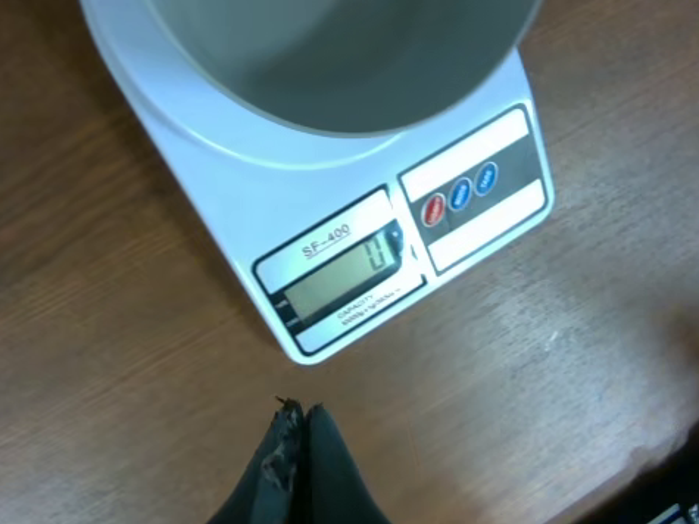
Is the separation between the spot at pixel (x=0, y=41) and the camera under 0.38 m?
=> yes
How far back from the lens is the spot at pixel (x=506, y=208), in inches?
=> approx. 9.3 in
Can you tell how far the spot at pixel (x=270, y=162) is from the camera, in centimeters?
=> approx. 17.6 cm
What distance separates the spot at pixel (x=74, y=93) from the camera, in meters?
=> approx. 0.179 m
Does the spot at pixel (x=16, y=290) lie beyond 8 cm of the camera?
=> yes
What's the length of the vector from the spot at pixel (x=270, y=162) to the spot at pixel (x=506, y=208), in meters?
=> approx. 0.121 m
